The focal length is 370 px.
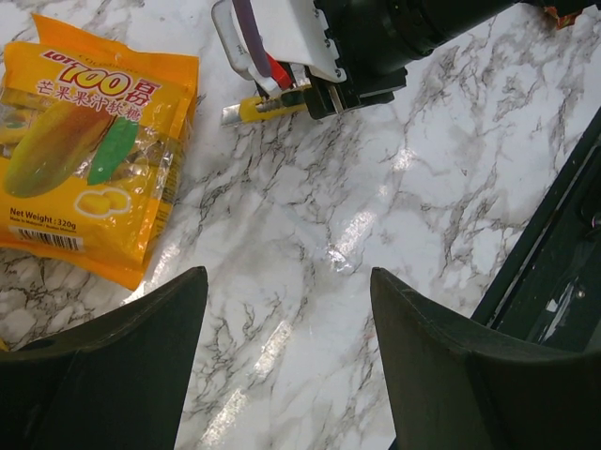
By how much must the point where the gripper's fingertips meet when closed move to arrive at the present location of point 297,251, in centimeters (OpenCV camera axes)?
(0.1, 0.4, 22.3)

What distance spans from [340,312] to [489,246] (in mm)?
203

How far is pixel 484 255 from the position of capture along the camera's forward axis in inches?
17.02

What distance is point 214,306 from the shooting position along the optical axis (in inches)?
13.70

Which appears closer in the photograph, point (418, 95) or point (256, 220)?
point (256, 220)

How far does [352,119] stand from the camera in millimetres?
397

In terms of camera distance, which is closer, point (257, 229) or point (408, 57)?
point (408, 57)

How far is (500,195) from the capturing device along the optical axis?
1.455 ft

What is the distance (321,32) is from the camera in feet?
0.76

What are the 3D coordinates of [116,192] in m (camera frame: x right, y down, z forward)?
(-0.135, -0.027, 0.265)

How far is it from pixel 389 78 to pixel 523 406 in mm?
266

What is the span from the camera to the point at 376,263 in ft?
1.29

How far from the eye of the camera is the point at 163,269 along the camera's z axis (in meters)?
0.34

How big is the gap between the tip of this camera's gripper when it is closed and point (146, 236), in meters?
0.17

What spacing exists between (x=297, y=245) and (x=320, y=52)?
196 mm

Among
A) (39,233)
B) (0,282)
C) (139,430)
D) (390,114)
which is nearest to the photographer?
(139,430)

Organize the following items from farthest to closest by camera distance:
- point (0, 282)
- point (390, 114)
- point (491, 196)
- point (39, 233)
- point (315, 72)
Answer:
point (491, 196) → point (390, 114) → point (0, 282) → point (39, 233) → point (315, 72)

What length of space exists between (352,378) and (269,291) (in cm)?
12.8

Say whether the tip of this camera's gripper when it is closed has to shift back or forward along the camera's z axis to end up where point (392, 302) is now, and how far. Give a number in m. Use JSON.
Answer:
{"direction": "back", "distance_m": 0.033}

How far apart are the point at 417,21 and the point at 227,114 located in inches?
8.02

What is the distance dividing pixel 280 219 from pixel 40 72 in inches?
8.76

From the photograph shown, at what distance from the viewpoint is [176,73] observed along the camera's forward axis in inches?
12.32

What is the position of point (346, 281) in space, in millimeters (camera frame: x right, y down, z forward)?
(46, 55, 385)

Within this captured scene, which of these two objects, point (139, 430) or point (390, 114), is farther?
point (390, 114)

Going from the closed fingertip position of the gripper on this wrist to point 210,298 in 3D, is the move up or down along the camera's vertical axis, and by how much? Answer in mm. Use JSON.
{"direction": "down", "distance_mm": 47}

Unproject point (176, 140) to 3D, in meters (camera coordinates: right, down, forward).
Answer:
(-0.099, -0.070, 0.286)

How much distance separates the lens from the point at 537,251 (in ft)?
1.50
